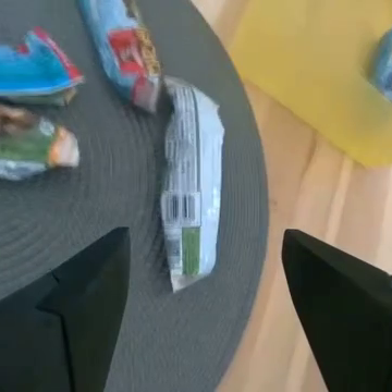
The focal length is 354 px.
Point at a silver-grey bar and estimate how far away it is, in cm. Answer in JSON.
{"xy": [189, 179], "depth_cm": 19.8}
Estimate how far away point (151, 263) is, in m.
0.208
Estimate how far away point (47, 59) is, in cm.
18.0
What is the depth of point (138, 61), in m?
0.206
